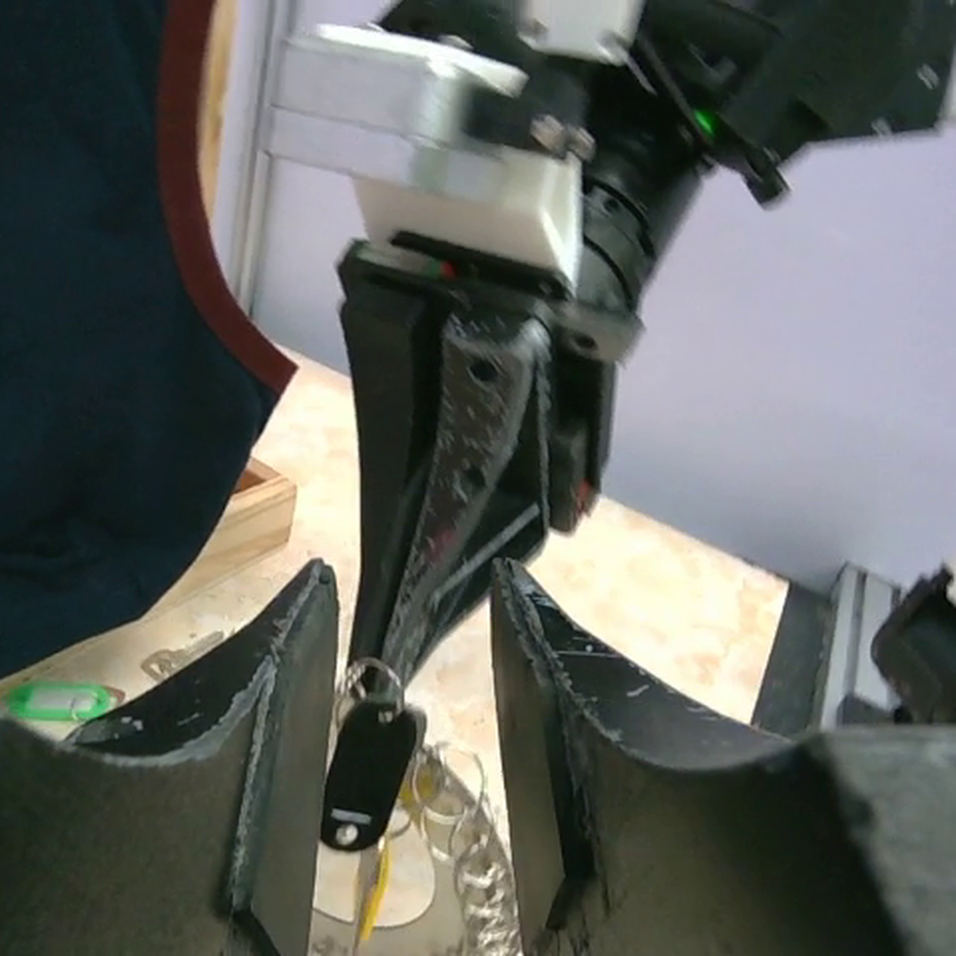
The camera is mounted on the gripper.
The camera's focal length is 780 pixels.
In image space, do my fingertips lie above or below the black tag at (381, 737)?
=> above
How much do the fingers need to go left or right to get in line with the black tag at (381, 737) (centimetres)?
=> left 0.9 centimeters
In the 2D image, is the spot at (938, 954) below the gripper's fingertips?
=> yes
